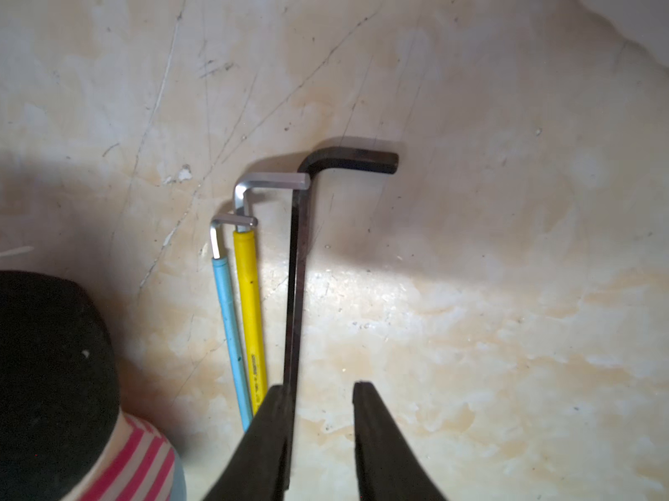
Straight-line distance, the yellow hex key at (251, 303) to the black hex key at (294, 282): 1.0 inches.
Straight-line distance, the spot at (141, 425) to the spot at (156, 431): 0.5 inches.
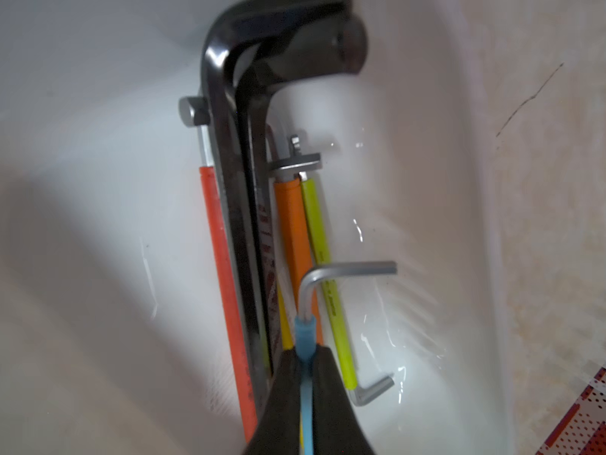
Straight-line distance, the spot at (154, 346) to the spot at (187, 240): 1.9 inches.
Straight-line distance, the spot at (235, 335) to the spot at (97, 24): 4.7 inches.
